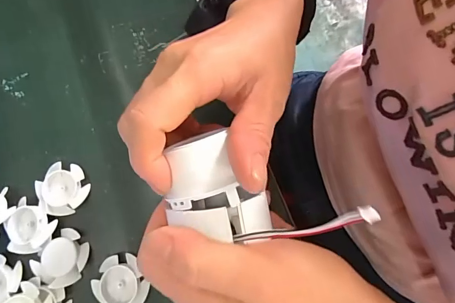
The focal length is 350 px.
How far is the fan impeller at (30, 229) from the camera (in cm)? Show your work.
Edges: (41, 206), (10, 252)
True span ≈ 4.3 cm
Apparent span = √((41 − 10)² + (252 − 206)²) = 55 px
Depth = focal length × true span ÷ apparent span = 350 × 4.3 ÷ 55 = 27.4 cm
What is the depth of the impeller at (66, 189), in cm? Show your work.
Edges: (43, 208), (82, 169)
True span ≈ 4.5 cm
Apparent span = √((82 − 43)² + (208 − 169)²) = 55 px
Depth = focal length × true span ÷ apparent span = 350 × 4.5 ÷ 55 = 28.6 cm
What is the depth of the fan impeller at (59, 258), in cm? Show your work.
Edges: (77, 231), (34, 275)
True span ≈ 4.7 cm
Apparent span = √((77 − 34)² + (275 − 231)²) = 62 px
Depth = focal length × true span ÷ apparent span = 350 × 4.7 ÷ 62 = 26.5 cm
